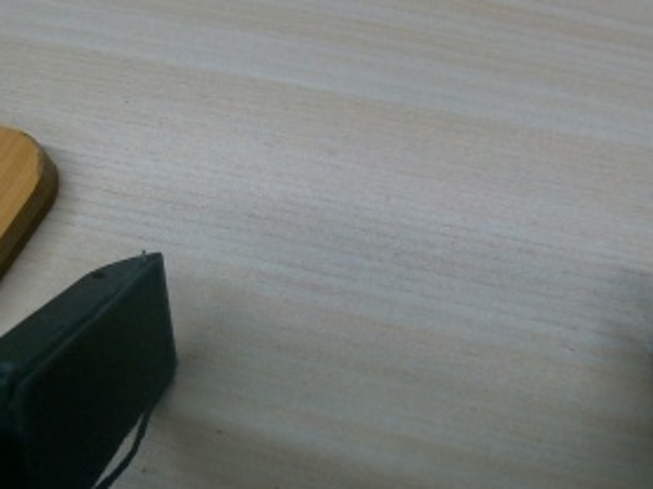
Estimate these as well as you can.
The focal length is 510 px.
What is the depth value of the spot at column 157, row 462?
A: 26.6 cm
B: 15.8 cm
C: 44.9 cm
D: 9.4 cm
D
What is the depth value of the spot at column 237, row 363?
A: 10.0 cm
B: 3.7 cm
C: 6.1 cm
A
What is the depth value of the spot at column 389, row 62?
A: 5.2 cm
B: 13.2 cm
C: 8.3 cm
B
